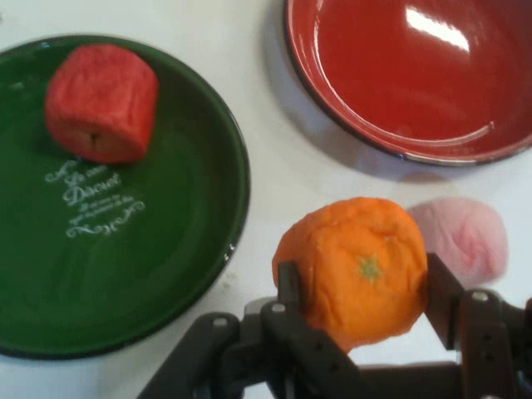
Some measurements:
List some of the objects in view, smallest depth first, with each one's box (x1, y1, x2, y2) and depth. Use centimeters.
red apple: [45, 44, 159, 163]; 31.2 cm
green plate: [0, 36, 250, 358]; 34.3 cm
red bowl: [285, 0, 532, 165]; 42.4 cm

